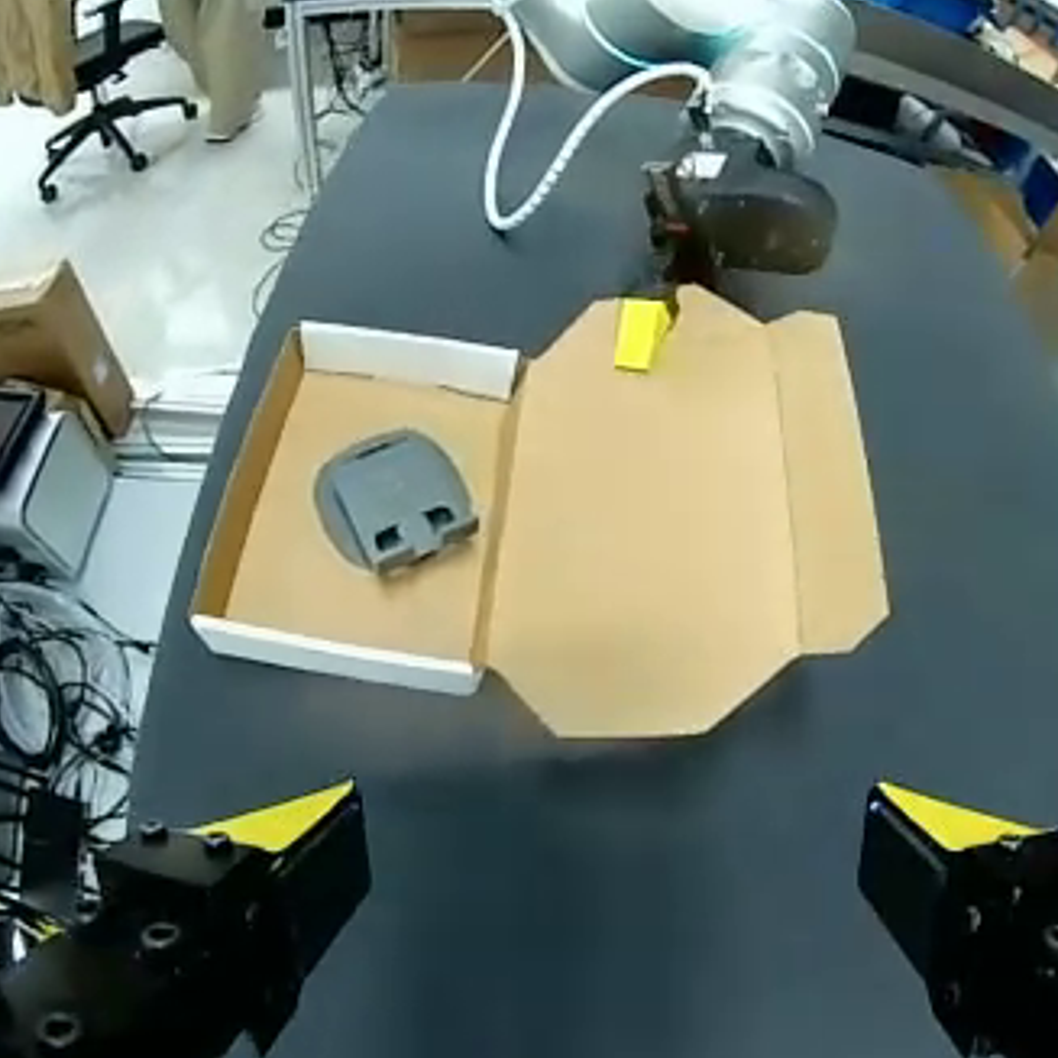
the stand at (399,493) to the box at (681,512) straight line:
6 in
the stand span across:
3 in
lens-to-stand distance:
14 in
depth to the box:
12 in
